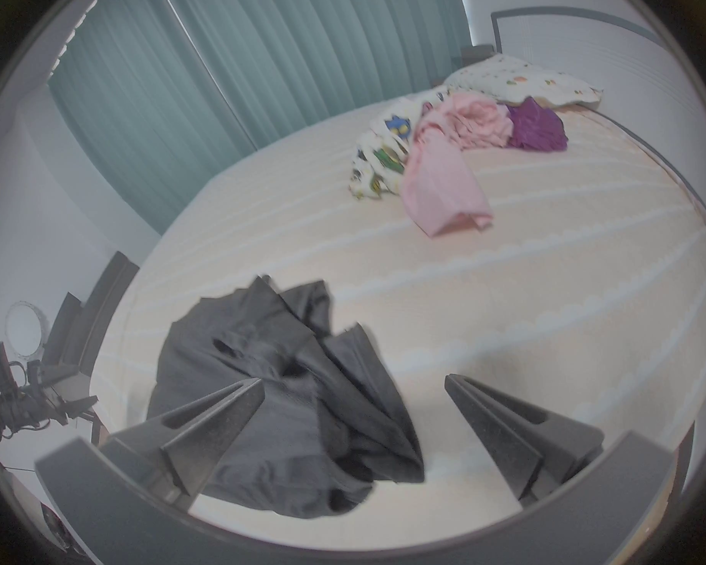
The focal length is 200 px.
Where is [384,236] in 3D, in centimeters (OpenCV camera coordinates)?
(3.7, -5.3, 22.7)

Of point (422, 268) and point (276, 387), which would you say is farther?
point (422, 268)

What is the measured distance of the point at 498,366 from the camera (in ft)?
0.39

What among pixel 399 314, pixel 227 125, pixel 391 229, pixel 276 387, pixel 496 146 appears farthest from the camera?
pixel 227 125

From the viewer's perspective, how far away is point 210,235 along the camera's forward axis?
431mm

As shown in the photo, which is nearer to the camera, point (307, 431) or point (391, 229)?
point (307, 431)

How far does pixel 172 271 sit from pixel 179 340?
0.32 meters

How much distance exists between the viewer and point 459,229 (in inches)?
7.81

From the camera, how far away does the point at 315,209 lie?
31.4 cm

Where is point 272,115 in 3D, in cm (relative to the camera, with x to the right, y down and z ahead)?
(-55.8, -117.0, 107.7)

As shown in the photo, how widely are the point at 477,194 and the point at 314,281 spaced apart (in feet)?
0.62

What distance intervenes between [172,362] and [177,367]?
0.064ft

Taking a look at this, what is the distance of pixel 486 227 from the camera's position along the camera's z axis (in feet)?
0.62

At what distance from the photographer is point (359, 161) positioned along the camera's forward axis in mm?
288

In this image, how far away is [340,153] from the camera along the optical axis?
44.7 centimetres

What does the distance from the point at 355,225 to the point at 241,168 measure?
0.97 metres

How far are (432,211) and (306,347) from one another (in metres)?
0.18

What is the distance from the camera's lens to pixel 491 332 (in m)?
0.13

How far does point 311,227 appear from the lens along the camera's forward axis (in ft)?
0.94

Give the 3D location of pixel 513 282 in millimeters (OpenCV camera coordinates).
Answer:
(142, 0, 148)

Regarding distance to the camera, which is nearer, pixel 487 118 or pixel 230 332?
pixel 230 332

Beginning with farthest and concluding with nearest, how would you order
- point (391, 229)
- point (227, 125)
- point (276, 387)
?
point (227, 125) → point (391, 229) → point (276, 387)

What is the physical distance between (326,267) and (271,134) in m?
1.54
